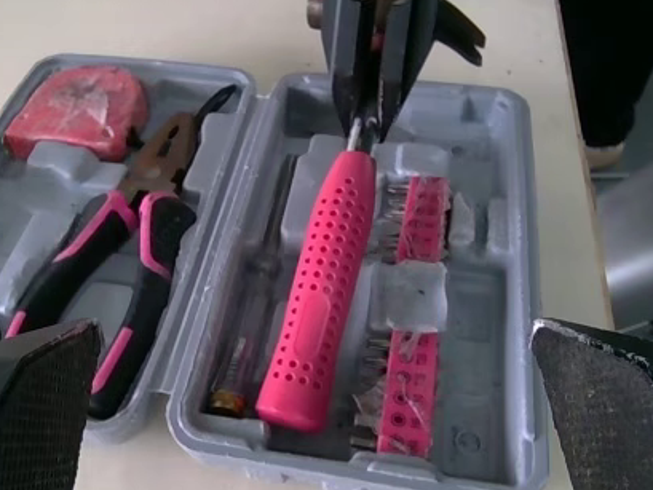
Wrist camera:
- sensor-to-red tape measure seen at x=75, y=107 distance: 29.7cm
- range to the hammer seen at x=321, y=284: 21.9cm
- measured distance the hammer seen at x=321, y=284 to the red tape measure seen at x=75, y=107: 16.2cm
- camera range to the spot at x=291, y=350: 20.5cm
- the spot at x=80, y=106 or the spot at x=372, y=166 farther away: the spot at x=80, y=106
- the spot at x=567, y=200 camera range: 29.7cm
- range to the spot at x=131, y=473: 20.5cm
